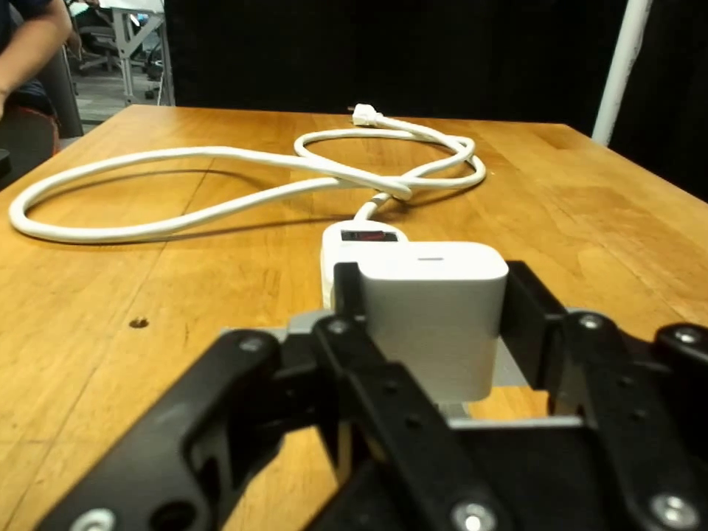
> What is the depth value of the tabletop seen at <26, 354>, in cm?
About 25cm.
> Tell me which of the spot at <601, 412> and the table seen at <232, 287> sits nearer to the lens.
The nearer one is the spot at <601, 412>.
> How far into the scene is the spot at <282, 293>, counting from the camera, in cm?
31cm or so.
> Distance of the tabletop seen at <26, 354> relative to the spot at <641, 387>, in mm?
Just about 257mm.
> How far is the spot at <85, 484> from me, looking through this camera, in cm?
The camera is 8cm from the spot at <85, 484>.
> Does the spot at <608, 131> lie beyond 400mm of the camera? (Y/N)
Y
